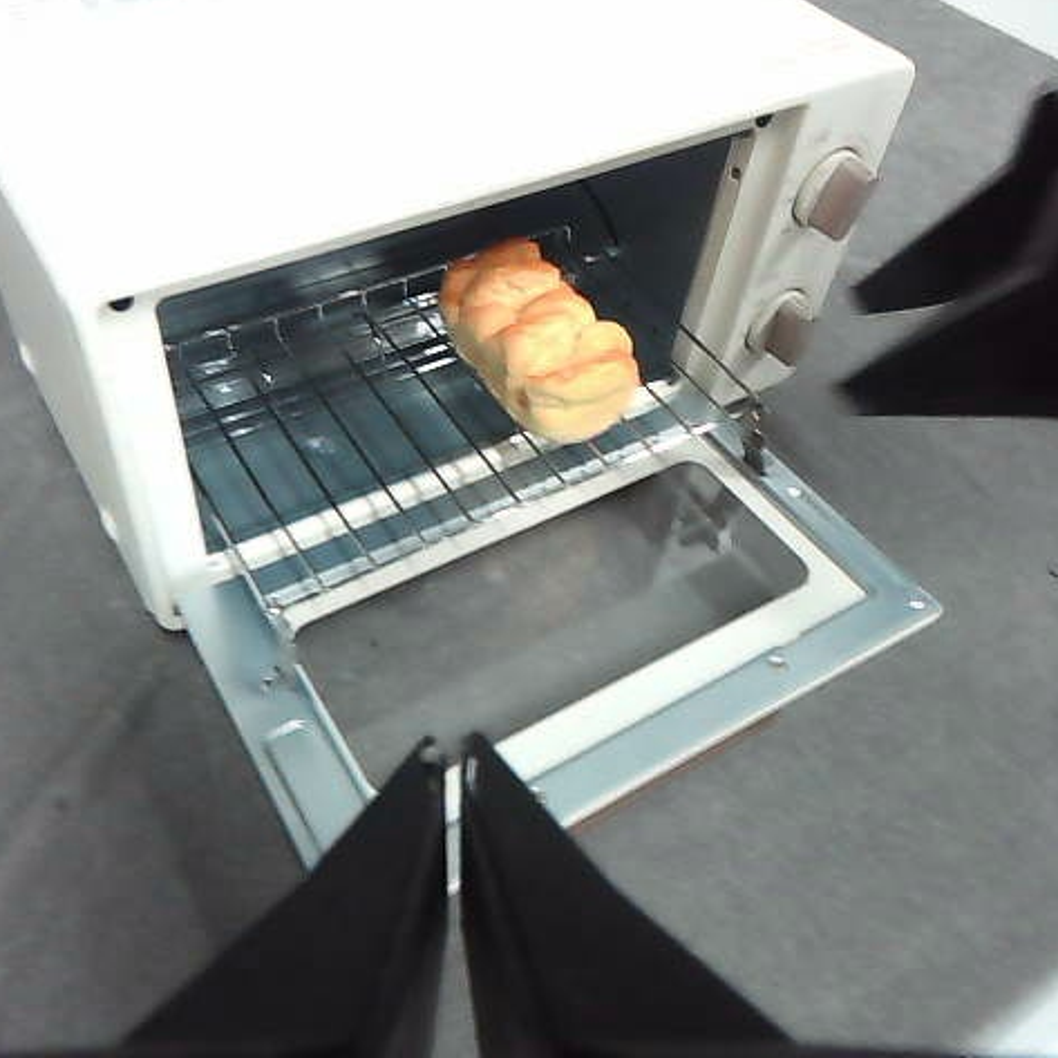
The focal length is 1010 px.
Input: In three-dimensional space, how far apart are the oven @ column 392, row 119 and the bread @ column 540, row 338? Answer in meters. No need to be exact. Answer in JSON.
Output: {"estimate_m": 0.11}
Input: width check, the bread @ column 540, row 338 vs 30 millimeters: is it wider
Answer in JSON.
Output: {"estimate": true}
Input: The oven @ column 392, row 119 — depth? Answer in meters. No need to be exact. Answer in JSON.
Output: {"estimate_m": 0.37}
